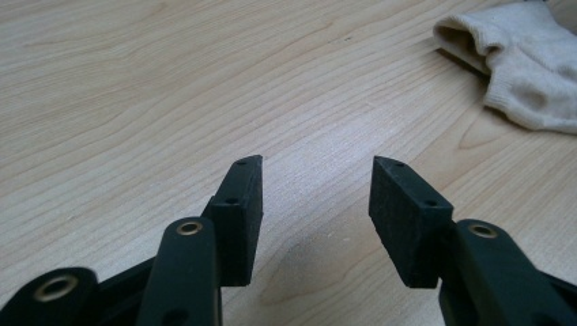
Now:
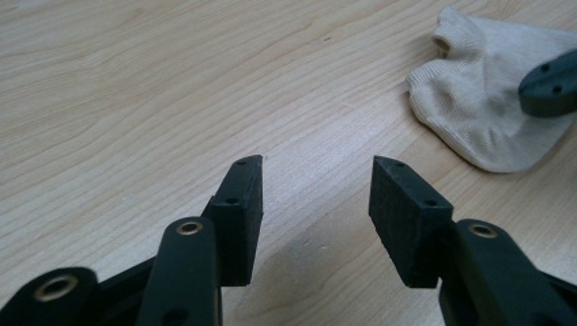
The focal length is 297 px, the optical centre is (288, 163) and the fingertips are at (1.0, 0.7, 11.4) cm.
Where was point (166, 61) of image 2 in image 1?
[191, 55]
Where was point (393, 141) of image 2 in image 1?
[413, 140]
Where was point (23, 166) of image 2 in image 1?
[54, 150]
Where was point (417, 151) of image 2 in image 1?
[436, 150]
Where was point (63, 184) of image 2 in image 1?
[93, 168]
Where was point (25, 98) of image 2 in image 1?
[55, 85]
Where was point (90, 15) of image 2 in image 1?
[116, 8]
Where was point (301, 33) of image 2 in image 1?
[322, 32]
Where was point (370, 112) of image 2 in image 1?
[391, 110]
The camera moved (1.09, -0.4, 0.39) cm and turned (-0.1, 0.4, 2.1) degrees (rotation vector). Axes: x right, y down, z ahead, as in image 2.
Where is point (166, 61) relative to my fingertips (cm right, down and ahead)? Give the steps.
In image 1: (191, 55)
Lens distortion: small
Without the rotation = (191, 55) rotated by (0.1, -0.4, -2.1) degrees = (185, 58)
Disparity in x = 185 - 166 = 19 px
Pixels from centre = 185 - 288 = -103 px
Depth = (focal length * move right - pixels from centre * move ahead) / disparity = (297 * 1.09 - (-103) * 0.39) / 19 = (323.73 - (-40.17)) / 19 = 363.9 / 19 = 19.2 cm
Right of the camera = (x - centre x) * depth / focal length = (166 - 288) * 19.2 / 297 = -7.9 cm
Down from the camera = (y - centre y) * depth / focal length = (61 - 163) * 19.2 / 297 = -6.6 cm
From the fingertips = (right, down, depth) - fingertips = (-7.9, -6.6, 19.2) - (1.0, 0.7, 11.4) = (-8.9, -7.3, 7.8) cm
Would the fingertips close on that exact spot? no
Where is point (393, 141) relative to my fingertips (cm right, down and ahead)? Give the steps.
In image 1: (413, 140)
Lens distortion: small
Without the rotation = (413, 140) rotated by (0.1, -0.4, -2.1) degrees = (410, 135)
Disparity in x = 410 - 393 = 17 px
Pixels from centre = 410 - 288 = 122 px
Depth = (focal length * move right - pixels from centre * move ahead) / disparity = (297 * 1.09 - 122 * 0.39) / 17 = (323.73 - 47.58) / 17 = 276.15 / 17 = 16.2 cm
Right of the camera = (x - centre x) * depth / focal length = (393 - 288) * 16.2 / 297 = 5.7 cm
Down from the camera = (y - centre y) * depth / focal length = (141 - 163) * 16.2 / 297 = -1.2 cm
From the fingertips = (right, down, depth) - fingertips = (5.7, -1.2, 16.2) - (1.0, 0.7, 11.4) = (4.7, -1.9, 4.8) cm
Would the fingertips close on that exact spot? no
